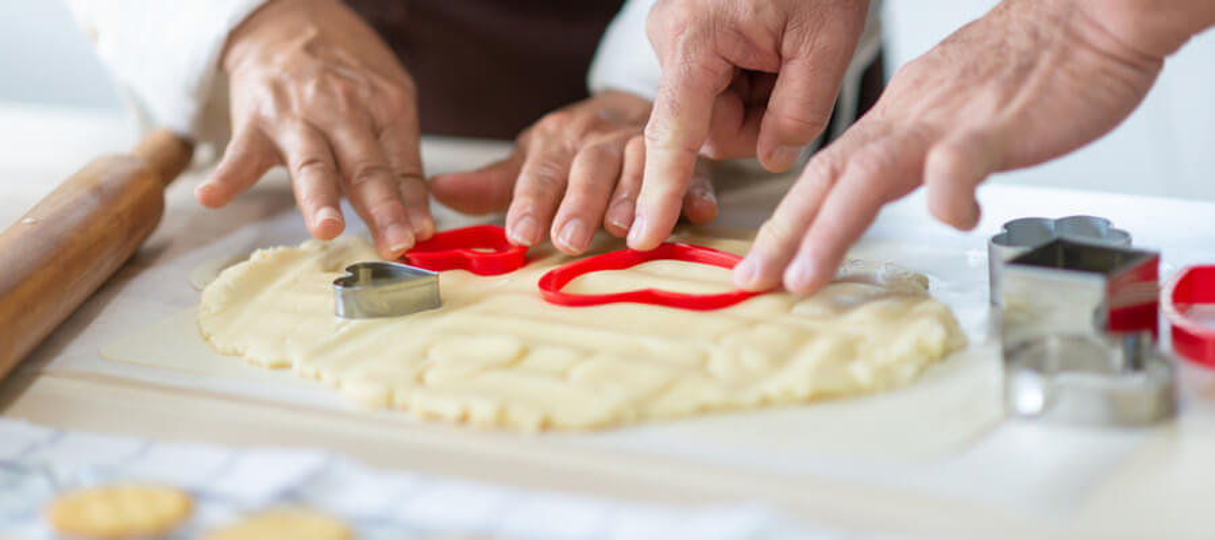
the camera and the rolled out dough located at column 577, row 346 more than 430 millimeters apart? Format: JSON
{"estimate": true}
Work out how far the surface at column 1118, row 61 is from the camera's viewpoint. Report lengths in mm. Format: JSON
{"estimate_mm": 706}
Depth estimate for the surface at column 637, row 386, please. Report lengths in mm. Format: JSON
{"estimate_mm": 649}
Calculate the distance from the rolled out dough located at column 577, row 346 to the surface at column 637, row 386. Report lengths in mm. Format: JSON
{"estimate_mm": 47}
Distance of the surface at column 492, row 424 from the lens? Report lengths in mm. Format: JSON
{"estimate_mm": 639}
